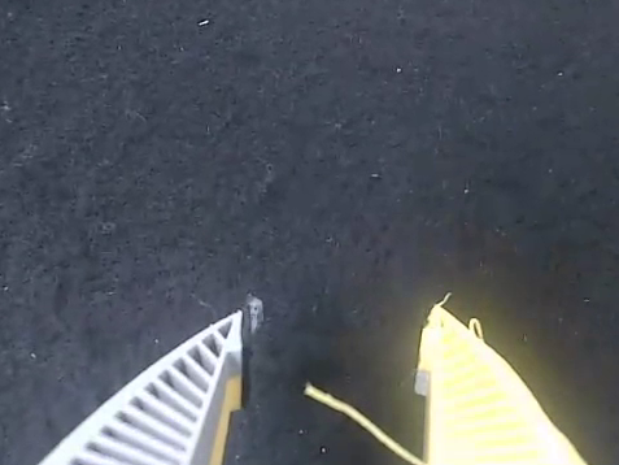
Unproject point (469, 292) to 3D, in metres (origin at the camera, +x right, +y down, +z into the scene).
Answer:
(0.045, 0.017, 0.165)

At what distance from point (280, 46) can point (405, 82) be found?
0.150ft

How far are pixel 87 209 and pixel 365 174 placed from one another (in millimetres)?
86

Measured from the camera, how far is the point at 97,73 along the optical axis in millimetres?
206

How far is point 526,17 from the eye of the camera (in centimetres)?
21.1

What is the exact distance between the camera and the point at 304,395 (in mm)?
154

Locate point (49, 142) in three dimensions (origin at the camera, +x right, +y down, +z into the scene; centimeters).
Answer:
(-8.4, -2.9, 19.3)

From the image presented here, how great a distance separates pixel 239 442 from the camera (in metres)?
0.149

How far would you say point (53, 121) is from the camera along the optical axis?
0.646 ft

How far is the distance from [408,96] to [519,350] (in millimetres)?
89

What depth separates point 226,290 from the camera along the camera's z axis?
16.8 cm

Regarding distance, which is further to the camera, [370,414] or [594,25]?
[594,25]

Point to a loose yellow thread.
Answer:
(364, 425)

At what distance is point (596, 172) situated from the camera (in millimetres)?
181

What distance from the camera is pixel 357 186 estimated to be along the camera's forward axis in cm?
18.2

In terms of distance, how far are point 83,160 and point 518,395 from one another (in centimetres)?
14.9
